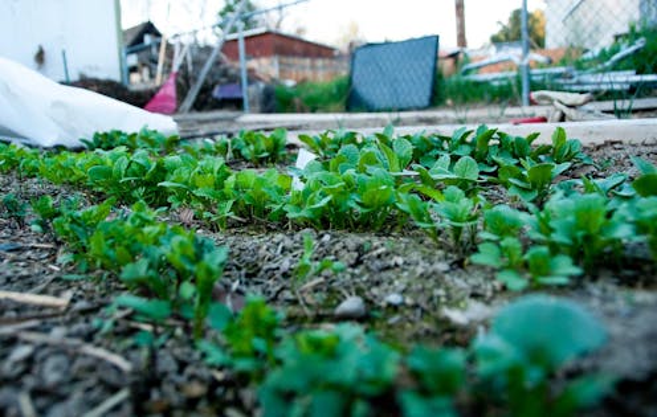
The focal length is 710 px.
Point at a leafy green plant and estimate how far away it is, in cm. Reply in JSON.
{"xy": [515, 254], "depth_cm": 47.1}
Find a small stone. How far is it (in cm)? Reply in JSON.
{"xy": [468, 314], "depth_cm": 46.7}
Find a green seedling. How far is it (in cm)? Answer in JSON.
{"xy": [582, 228], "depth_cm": 47.0}
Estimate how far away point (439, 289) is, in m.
0.49
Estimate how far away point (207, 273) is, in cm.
46.4
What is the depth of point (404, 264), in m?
0.51
